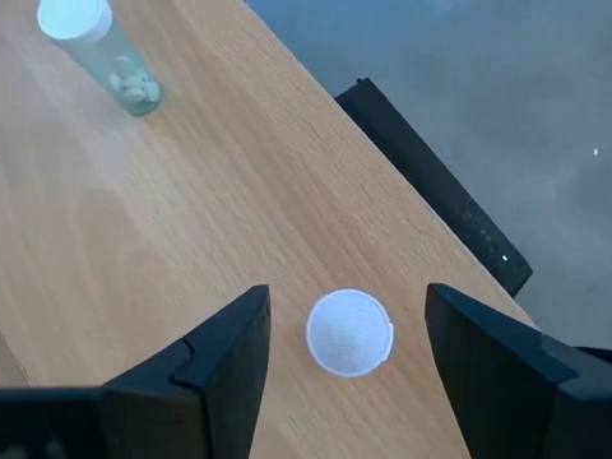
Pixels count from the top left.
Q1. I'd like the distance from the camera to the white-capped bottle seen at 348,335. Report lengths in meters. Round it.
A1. Maybe 0.13 m.

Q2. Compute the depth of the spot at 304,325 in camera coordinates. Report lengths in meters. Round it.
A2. The depth is 0.19 m.

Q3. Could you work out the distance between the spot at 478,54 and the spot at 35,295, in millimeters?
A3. About 1397 mm, straight-line.

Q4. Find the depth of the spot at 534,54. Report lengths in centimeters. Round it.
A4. Approximately 126 cm.

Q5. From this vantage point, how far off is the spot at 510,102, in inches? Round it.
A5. 48 in or so.

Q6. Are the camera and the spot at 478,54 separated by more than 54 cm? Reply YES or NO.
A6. YES

